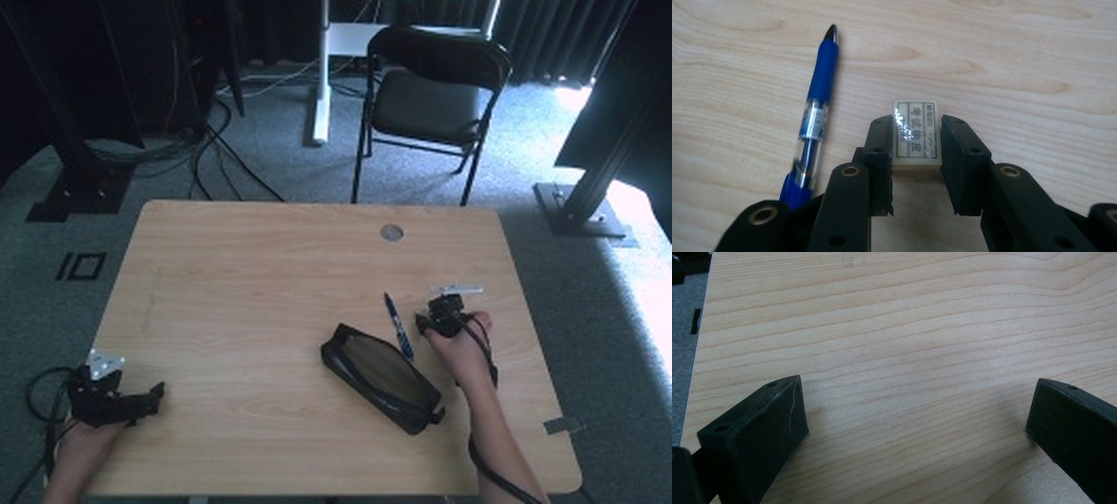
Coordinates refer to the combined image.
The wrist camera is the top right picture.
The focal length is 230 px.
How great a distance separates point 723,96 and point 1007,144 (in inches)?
6.23

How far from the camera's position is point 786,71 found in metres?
0.135

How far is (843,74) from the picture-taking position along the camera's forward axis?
13.3cm

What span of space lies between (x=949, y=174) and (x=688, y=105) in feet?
0.485

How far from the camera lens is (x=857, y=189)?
0.062 m

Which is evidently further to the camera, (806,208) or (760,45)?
(760,45)

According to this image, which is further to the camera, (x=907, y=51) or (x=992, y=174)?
(x=907, y=51)

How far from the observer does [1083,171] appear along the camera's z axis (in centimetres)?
10.7

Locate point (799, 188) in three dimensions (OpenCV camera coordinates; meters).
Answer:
(-0.041, 0.027, 0.099)

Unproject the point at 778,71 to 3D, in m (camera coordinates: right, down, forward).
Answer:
(-0.069, -0.032, 0.136)

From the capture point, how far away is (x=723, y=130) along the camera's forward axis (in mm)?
122

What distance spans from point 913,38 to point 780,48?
8.4 cm

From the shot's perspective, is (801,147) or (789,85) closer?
(801,147)

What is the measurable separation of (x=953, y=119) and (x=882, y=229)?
5.7 cm

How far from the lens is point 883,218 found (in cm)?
10.2

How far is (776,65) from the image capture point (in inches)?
5.41

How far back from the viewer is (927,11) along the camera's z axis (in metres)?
0.150

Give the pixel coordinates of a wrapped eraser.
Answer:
(916, 137)
